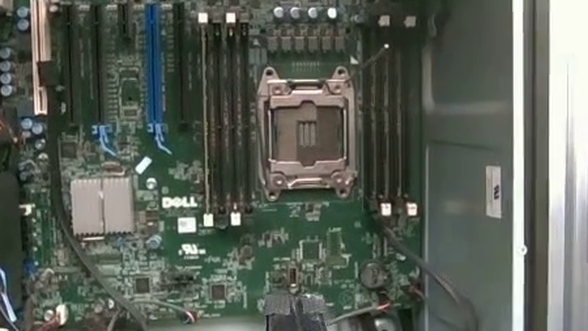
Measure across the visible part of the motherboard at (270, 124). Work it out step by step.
Real span ≈ 30.5 cm
Endpoints: (23, 146), (420, 112)
Span in pixels = √((420 - 23)² + (146 - 112)²) = 398 px
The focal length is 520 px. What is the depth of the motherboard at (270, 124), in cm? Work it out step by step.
Distance from the camera = focal length · real span / span in pixels = 520 · 30.5 / 398 = 39.8 cm
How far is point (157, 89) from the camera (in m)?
0.381
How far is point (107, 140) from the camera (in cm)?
37.9
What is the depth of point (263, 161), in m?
0.391
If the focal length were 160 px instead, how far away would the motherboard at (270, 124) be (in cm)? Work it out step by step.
Distance from the camera = focal length · real span / span in pixels = 160 · 30.5 / 398 = 12.3 cm
